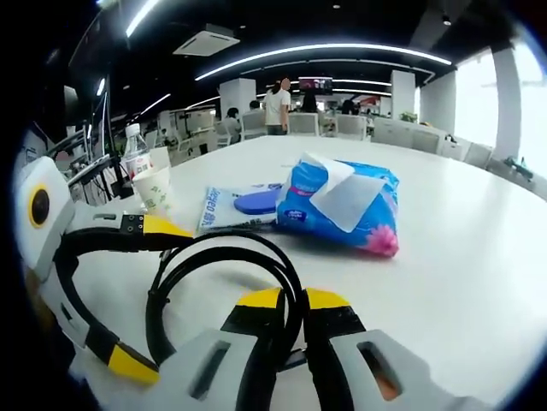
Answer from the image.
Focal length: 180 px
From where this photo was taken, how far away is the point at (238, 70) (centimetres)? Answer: 345.6 centimetres
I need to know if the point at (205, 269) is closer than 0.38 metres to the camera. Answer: yes
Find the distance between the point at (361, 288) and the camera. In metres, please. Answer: 0.154 metres
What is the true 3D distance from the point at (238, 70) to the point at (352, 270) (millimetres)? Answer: 4957 millimetres
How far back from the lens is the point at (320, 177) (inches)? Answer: 8.0 inches
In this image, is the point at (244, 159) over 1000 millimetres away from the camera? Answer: no
